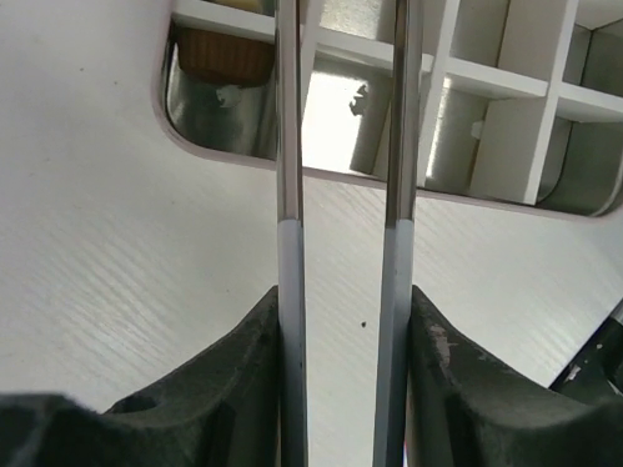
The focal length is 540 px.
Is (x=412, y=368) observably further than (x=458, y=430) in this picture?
Yes

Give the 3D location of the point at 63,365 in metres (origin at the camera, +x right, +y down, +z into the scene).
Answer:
(-0.101, 0.054, 0.228)

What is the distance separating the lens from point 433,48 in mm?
183

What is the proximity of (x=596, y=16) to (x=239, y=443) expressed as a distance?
9.19 inches

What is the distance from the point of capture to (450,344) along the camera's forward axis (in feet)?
0.326

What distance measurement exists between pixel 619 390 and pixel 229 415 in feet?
0.903

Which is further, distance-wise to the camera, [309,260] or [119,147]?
[309,260]

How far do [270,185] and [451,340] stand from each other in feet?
0.466

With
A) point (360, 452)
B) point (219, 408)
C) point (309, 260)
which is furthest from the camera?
point (360, 452)

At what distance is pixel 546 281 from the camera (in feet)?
0.861

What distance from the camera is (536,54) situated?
20.2cm

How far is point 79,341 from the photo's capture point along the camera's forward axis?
0.745ft

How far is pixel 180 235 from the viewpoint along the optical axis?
22.7 centimetres

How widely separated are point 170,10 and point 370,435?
7.93 inches

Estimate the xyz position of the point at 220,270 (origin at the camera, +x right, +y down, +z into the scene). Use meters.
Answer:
(-0.038, 0.016, 0.232)

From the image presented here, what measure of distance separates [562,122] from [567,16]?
2.74 inches

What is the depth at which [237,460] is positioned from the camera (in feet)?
0.264

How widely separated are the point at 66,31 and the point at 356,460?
0.222 m

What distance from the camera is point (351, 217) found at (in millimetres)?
239

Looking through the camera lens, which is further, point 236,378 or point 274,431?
point 274,431

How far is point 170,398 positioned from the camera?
78mm

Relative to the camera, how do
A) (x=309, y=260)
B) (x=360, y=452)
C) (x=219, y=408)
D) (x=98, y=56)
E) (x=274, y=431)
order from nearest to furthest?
(x=219, y=408) < (x=274, y=431) < (x=98, y=56) < (x=309, y=260) < (x=360, y=452)

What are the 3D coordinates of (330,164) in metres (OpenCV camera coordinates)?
(0.008, -0.030, 0.231)
